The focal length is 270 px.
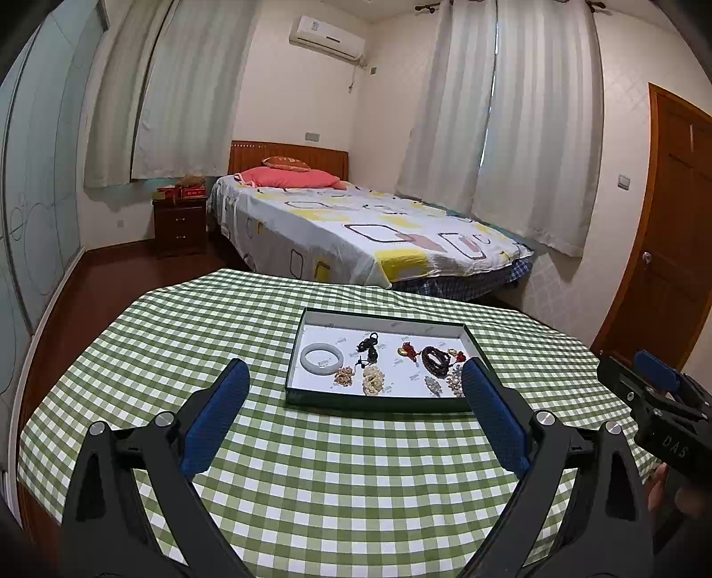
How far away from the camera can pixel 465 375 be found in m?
0.108

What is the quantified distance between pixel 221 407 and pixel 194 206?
7.225ft

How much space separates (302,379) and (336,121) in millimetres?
3008

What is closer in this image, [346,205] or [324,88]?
[346,205]

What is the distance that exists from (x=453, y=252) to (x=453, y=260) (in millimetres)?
88

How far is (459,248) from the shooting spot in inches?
45.87

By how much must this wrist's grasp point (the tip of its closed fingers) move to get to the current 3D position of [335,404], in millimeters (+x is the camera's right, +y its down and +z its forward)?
(-27, 119, 206)

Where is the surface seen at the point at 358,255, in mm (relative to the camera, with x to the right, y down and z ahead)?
(7, -91, 785)

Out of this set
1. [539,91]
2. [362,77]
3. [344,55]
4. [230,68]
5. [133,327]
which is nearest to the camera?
[133,327]

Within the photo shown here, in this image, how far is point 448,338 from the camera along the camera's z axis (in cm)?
53.9

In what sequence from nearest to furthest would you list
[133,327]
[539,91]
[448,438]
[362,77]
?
1. [448,438]
2. [133,327]
3. [539,91]
4. [362,77]

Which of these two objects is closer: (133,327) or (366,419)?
(366,419)

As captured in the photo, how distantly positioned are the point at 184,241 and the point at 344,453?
84.93 inches

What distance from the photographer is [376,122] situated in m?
2.497

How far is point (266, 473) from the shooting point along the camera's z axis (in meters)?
0.237

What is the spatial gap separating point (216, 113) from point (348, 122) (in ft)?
5.026

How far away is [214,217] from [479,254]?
84.94 inches

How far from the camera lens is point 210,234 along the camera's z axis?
2218 mm

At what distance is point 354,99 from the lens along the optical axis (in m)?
2.632

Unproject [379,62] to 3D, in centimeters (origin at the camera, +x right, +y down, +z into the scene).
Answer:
(25.4, -248.1, 226.3)

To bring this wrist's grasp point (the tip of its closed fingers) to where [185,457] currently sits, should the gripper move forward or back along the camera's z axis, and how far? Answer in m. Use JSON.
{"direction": "back", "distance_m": 0.074}

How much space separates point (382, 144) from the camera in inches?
98.99

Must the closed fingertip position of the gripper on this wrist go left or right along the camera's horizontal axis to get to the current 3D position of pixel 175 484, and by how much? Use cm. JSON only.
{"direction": "left", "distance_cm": 4.4}

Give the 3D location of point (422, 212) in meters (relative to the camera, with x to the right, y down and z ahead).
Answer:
(0.453, -0.517, 1.811)

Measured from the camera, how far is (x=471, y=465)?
273 mm

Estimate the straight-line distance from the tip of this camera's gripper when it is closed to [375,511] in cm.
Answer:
21.7

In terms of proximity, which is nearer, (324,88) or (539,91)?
(539,91)
